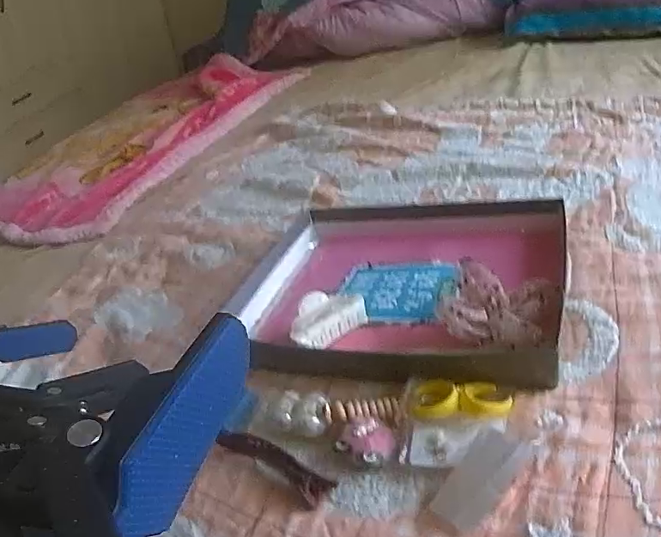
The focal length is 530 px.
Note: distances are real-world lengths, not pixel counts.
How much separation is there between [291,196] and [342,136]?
19.5cm

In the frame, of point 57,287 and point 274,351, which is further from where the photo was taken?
point 57,287

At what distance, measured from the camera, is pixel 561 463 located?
1.024 ft

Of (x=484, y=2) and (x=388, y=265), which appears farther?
(x=484, y=2)

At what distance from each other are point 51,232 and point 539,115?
2.930 ft

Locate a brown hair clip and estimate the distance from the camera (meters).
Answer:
[281, 458], 0.392 meters

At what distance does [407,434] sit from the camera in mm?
366

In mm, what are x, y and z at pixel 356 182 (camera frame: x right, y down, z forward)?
(37, -121, 741)

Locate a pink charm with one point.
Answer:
(366,441)

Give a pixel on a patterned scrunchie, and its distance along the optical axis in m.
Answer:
(500,304), 0.421 m

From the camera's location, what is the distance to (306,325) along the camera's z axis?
1.535ft

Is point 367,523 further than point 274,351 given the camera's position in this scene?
No

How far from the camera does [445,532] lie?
30.5 centimetres

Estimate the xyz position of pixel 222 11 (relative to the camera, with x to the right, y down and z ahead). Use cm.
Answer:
(-67.3, -139.4, 270.0)

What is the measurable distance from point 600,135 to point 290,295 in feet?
1.65

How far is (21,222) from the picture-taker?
0.99 metres

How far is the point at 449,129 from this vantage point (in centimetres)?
81.8

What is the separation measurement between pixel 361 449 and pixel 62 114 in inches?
104.51

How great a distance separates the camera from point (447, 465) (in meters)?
0.34

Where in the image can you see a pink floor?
(556, 248)

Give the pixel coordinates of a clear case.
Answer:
[478,480]

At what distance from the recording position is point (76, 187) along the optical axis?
1.07 metres
